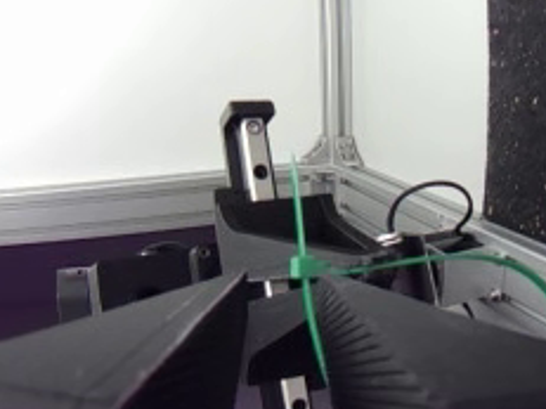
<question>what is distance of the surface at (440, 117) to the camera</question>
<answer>625 mm</answer>
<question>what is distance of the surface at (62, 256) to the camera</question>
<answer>2833 mm</answer>
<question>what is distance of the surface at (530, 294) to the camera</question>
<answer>461 mm</answer>
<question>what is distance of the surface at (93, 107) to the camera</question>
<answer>768 mm</answer>
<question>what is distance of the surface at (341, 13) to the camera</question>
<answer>813 mm</answer>
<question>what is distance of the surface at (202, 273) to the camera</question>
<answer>225 mm</answer>
